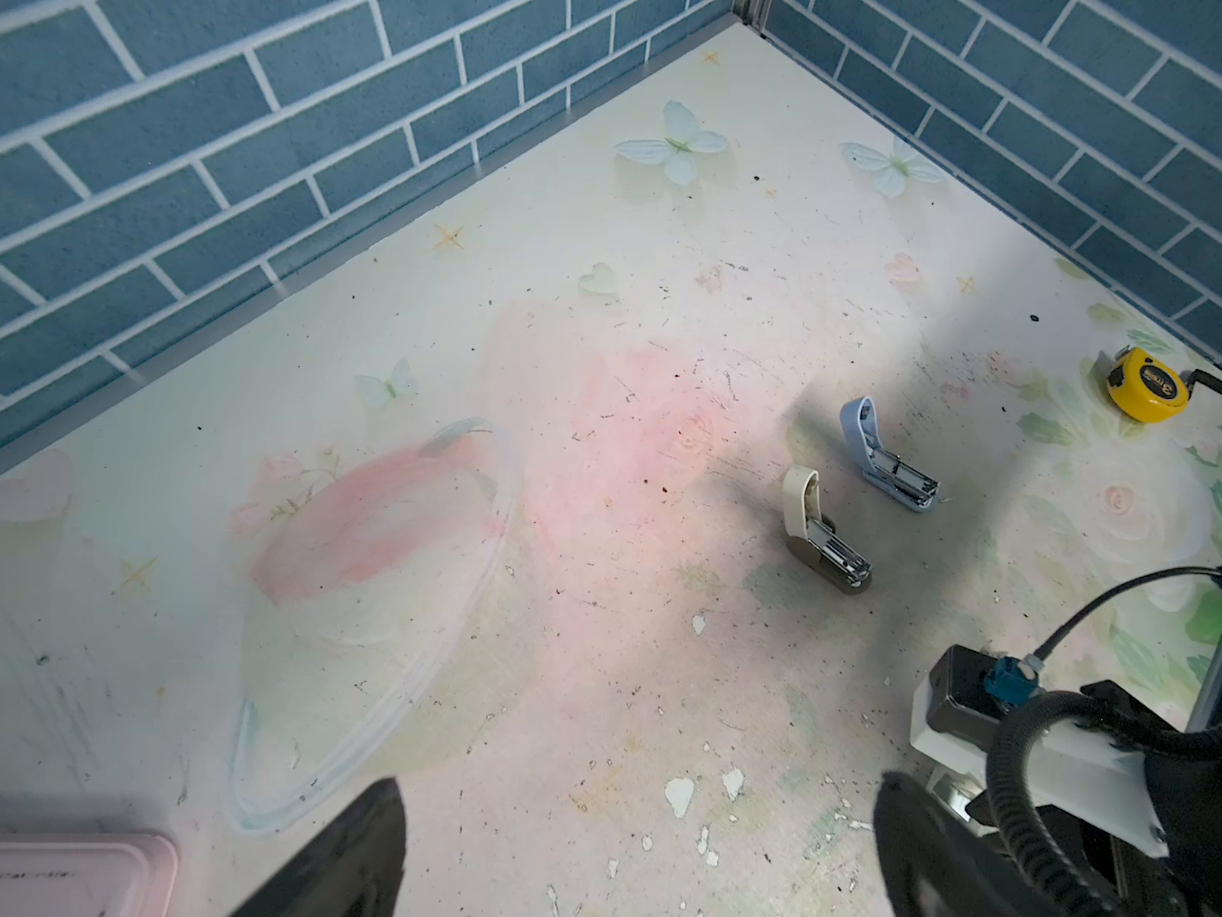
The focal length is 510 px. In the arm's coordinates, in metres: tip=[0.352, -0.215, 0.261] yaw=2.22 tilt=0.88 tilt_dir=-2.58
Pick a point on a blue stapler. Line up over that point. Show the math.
Blue stapler: pixel (893, 475)
Spot straight below the gripper: (587, 756)
Gap right in the picture ≈ 0.228 m
Gap up in the picture ≈ 0.182 m
Picture right, in the arm's axes = (cos(yaw), sin(yaw)) = (cos(2.22), sin(2.22)) = (-0.605, 0.797)
Picture up, in the arm's axes = (-sin(yaw), cos(yaw)) = (-0.797, -0.605)
Move = gap right × picture right + gap up × picture up = 0.228 × (-0.605, 0.797) + 0.182 × (-0.797, -0.605) = (-0.283, 0.072) m
Target = tip + move = (0.352, -0.215) + (-0.283, 0.072) = (0.069, -0.143) m
Distance to move = √((-0.283)² + 0.072²) = 0.292 m
Lined up already (within 0.02 m)? 0.292 ≥ 0.02, so no
